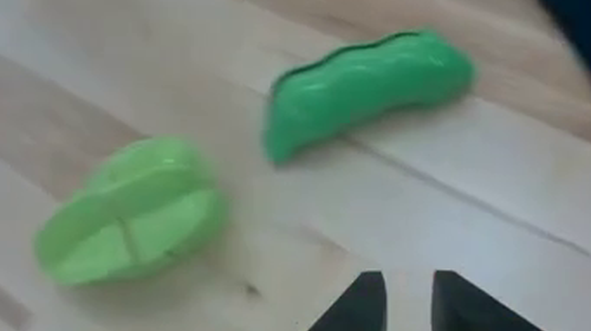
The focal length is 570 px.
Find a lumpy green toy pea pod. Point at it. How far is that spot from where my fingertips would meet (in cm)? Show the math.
Where the fingertips would meet: pixel (410, 292), depth ≈ 10.9 cm
Lumpy green toy pea pod: pixel (409, 70), depth ≈ 22.9 cm
Ahead = object depth - fingertip depth = 22.9 - 10.9 = 12.0 cm
Right of the fingertips ≈ 1.1 cm
Down from the fingertips ≈ -7.0 cm
Straight-line distance = √(ahead² + right² + down²) = √(12.0² + 1.1² + (-7.0)²) = 13.9 cm
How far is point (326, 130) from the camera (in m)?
0.237
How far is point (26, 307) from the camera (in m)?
0.237
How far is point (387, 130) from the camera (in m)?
0.247
